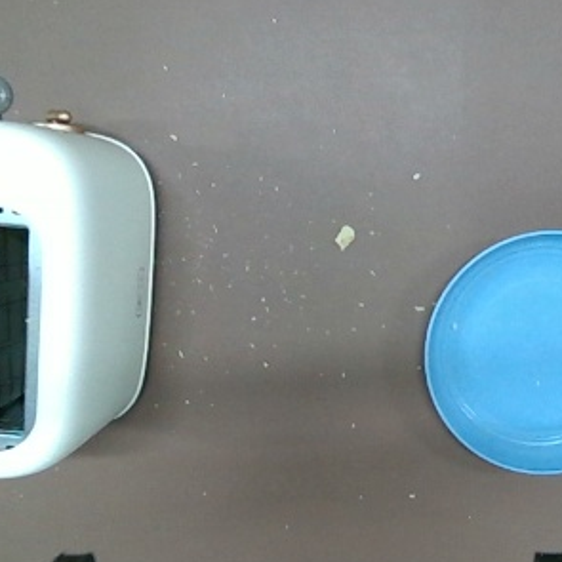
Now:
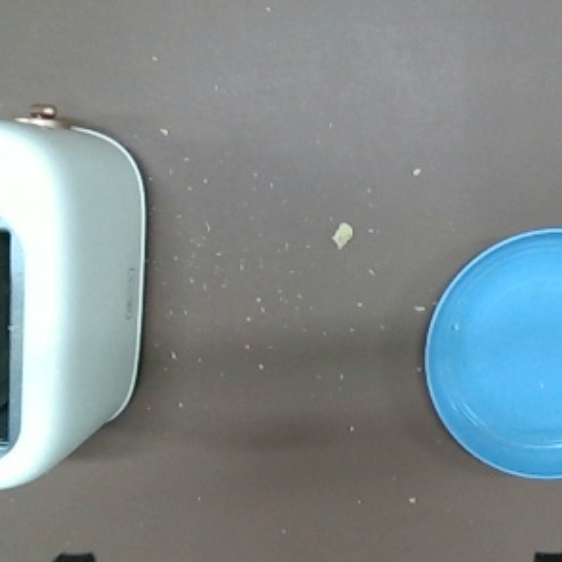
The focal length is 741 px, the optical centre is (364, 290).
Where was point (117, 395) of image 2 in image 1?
[126, 390]
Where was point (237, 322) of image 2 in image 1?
[242, 322]
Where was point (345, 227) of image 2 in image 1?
[347, 230]
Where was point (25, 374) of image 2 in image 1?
[41, 364]
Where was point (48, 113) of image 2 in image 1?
[63, 118]
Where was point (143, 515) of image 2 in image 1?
[150, 510]
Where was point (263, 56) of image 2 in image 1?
[269, 65]
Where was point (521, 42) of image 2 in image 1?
[516, 53]
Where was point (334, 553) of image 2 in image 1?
[336, 548]
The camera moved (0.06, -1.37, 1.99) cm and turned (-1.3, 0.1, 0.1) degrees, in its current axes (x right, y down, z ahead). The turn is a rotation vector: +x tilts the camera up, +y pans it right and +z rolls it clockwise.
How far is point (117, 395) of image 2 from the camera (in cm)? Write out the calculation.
In image 1: (126, 390)
Lens distortion: small
With the camera's turn undone = (126, 390) rotated by (1.3, -0.1, -0.1) degrees = (125, 373)
Shift in y = 373 - 395 = -22 px
Pixels from centre = 373 - 290 = 83 px
Depth = (focal length * move down - pixels from centre * move ahead) / shift = (741 * (-1.37) - 83 * 1.99) / (-22) = (-1015.17 - 165.17) / (-22) = -1180.34 / (-22) = 53.7 cm
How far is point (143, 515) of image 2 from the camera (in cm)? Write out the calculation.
In image 1: (150, 510)
Lens distortion: small
With the camera's turn undone = (150, 510) rotated by (1.3, -0.1, -0.1) degrees = (150, 492)
Shift in y = 492 - 515 = -23 px
Pixels from centre = 492 - 290 = 202 px
Depth = (focal length * move down - pixels from centre * move ahead) / shift = (741 * (-1.37) - 202 * 1.99) / (-23) = (-1015.17 - 401.98) / (-23) = -1417.15 / (-23) = 61.6 cm
